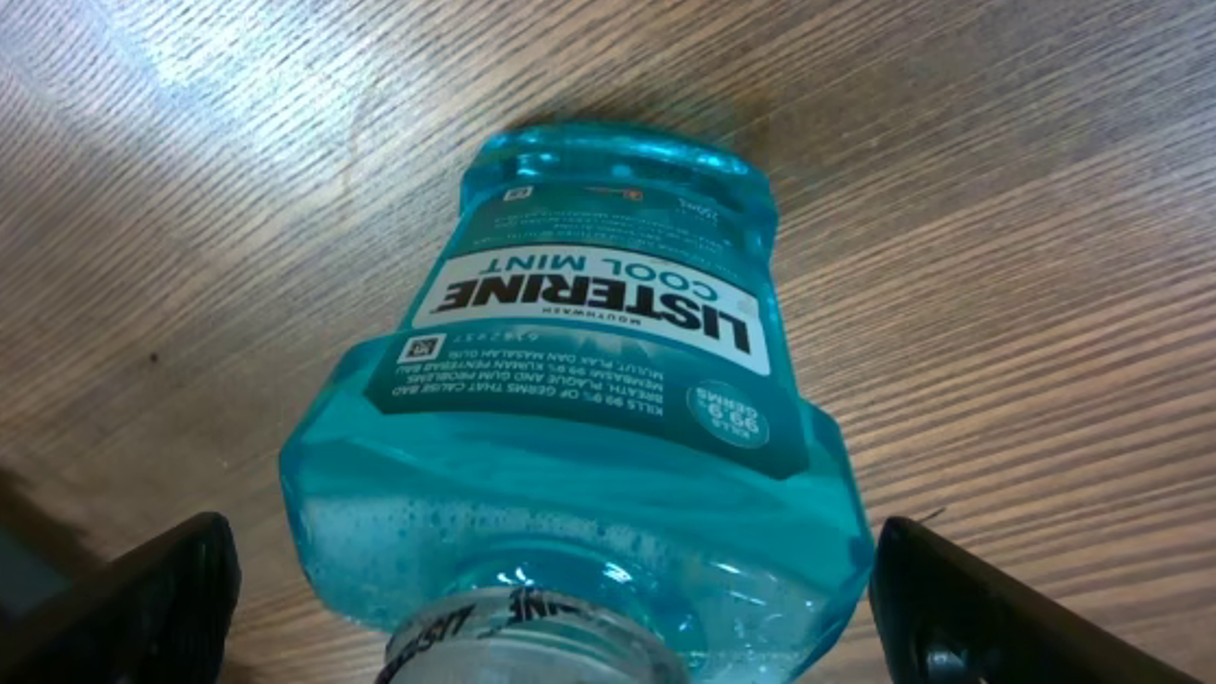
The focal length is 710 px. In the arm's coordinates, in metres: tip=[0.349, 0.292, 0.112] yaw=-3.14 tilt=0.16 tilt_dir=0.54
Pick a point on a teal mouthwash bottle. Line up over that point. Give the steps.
Teal mouthwash bottle: at (572, 499)
Going straight down, the gripper lands at: (614, 205)
Offset right in the picture ≈ 0.003 m
Offset up in the picture ≈ 0.019 m (as if seen from straight overhead; perspective puts the point's pixel below the landing spot)
Picture right, in the arm's axes = (cos(yaw), sin(yaw)) = (cos(-3.14), sin(-3.14)) = (-1.000, -0.002)
Picture up, in the arm's axes = (-sin(yaw), cos(yaw)) = (0.002, -1.000)
Move = offset right * picture right + offset up * picture up = 0.003 * (-1.000, -0.002) + 0.019 * (0.002, -1.000) = (-0.003, -0.019) m
Target = tip + move = (0.349, 0.292) + (-0.003, -0.019) = (0.346, 0.273) m
Length of the move = sqrt((-0.003)^2 + (-0.019)^2) = 0.019 m
Lined up before moving (within 0.02 m)? 0.019 < 0.02, so yes
